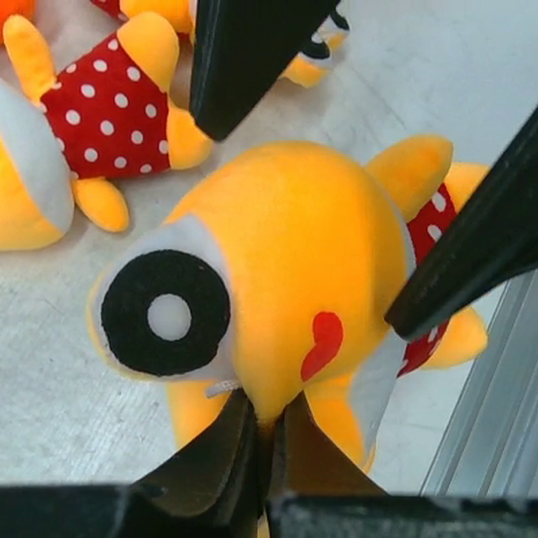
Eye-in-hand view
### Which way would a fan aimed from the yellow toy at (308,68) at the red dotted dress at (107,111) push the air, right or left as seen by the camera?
left

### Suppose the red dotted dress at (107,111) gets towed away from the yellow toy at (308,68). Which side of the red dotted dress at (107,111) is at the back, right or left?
right

